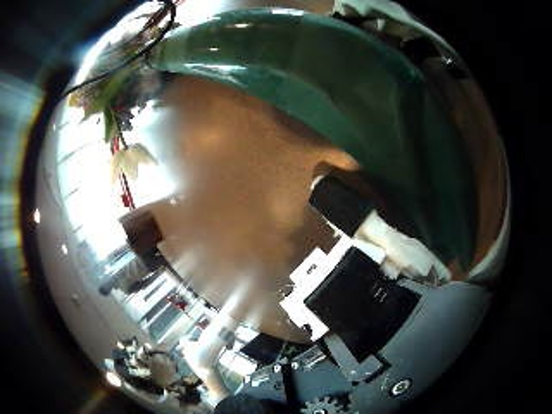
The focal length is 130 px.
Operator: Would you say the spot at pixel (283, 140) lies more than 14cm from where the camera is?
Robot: no
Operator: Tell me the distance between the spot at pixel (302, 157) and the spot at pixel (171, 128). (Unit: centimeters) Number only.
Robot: 13.1
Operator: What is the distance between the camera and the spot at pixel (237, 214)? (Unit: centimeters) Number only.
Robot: 10.1
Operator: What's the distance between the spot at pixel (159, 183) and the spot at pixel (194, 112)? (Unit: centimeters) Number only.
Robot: 13.7
